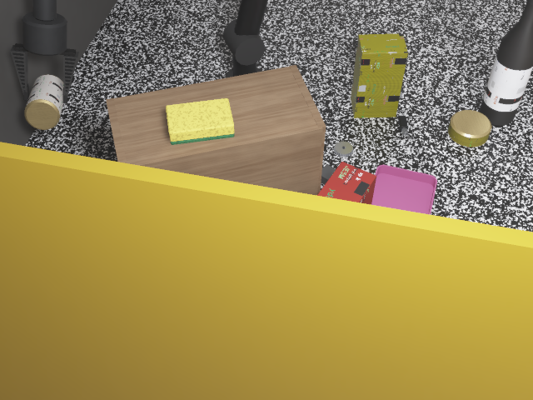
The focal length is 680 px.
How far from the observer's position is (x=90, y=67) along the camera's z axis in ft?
5.255

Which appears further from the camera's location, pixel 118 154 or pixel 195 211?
pixel 118 154

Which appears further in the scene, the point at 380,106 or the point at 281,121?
the point at 380,106

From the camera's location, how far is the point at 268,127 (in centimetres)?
105.4

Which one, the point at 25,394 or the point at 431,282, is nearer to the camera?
the point at 431,282

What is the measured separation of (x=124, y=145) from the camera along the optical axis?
40.54 inches

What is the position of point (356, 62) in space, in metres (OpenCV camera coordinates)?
(0.189, -0.289, 1.437)

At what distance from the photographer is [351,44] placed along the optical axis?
1657 mm

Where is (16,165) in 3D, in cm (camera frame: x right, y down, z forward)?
(-27.3, -3.8, 74.5)

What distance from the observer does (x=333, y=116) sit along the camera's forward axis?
1.493 meters

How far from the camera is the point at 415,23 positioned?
5.615 ft

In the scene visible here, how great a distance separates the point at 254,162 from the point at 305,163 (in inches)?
3.51

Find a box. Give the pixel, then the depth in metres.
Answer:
[378,75], 1.399 metres

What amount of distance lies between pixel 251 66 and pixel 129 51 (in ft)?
1.134

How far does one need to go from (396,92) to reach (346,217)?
811mm

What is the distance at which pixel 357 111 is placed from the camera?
147.2 cm

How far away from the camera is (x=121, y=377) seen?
3.679ft

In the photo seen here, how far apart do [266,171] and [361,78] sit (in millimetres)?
422

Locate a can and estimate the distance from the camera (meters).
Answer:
(469, 128), 1.416 meters
